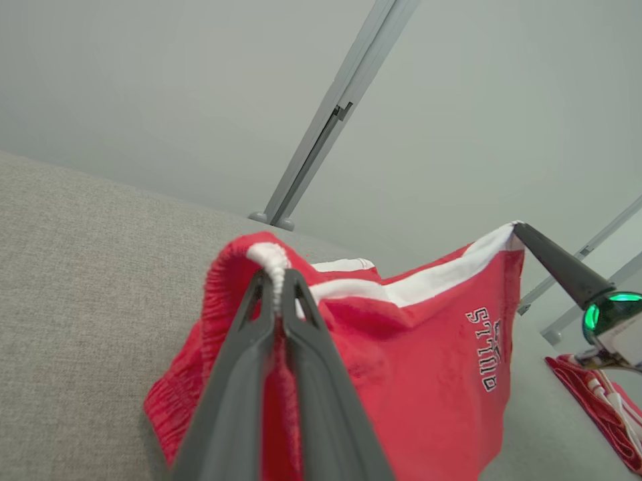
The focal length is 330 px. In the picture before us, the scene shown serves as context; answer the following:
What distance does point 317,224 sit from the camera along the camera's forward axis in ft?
2.32

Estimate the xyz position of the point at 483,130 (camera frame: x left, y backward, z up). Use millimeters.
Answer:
(-321, -686, 220)

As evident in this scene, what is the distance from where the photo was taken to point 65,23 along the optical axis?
35.3 centimetres

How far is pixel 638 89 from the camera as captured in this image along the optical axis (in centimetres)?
74.9

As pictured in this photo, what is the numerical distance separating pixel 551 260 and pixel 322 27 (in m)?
0.42

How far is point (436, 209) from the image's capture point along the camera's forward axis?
30.68 inches

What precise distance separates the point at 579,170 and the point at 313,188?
676mm

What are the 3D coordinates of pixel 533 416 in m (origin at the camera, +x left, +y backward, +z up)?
(-0.207, -0.342, -0.172)

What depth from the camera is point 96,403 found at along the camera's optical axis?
136mm

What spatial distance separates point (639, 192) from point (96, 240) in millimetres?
1318

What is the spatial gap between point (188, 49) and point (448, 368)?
1.558 feet

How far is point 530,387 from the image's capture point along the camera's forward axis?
0.39 m

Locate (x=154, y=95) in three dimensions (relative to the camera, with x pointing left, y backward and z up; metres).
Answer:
(0.237, -0.441, 0.208)

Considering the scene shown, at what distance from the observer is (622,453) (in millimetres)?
375

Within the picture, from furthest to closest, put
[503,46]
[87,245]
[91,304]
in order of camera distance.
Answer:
[503,46] → [87,245] → [91,304]

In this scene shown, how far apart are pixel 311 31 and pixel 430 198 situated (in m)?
0.44

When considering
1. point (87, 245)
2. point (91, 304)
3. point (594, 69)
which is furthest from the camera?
point (594, 69)

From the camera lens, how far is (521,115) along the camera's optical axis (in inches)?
27.24

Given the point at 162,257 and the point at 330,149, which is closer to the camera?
the point at 162,257

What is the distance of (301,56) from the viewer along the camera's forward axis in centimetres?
48.4

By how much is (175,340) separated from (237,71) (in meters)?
0.42

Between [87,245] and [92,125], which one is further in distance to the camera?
[92,125]

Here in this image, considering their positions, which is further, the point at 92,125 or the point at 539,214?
the point at 539,214
